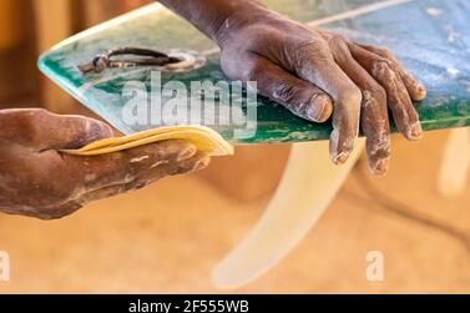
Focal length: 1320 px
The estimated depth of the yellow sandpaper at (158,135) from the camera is 98.0 cm.
